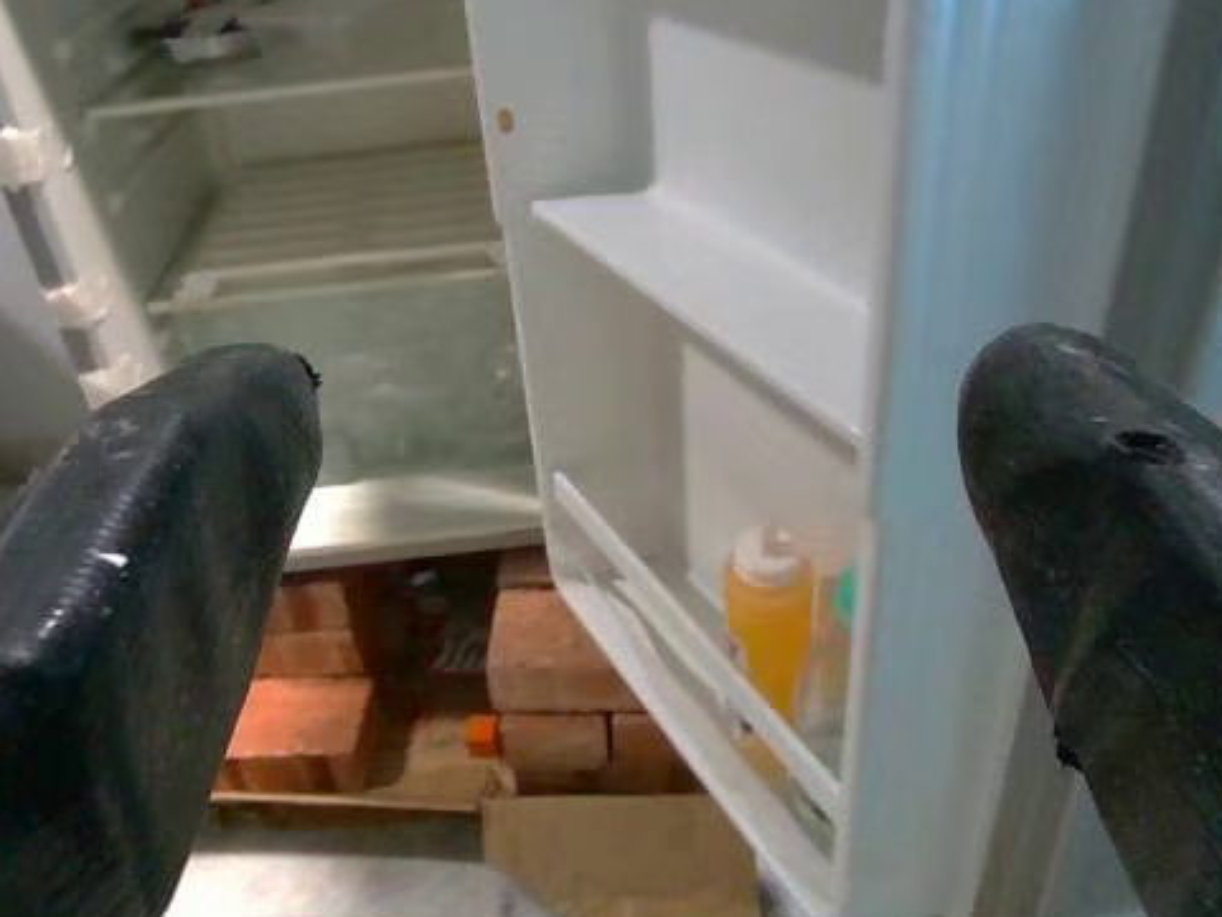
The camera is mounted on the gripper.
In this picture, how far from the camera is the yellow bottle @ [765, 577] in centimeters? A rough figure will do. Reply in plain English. I'd say 57cm.
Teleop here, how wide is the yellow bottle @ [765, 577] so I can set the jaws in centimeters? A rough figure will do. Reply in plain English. Around 5cm across.
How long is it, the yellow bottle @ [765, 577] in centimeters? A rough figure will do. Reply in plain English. It's 9cm long.
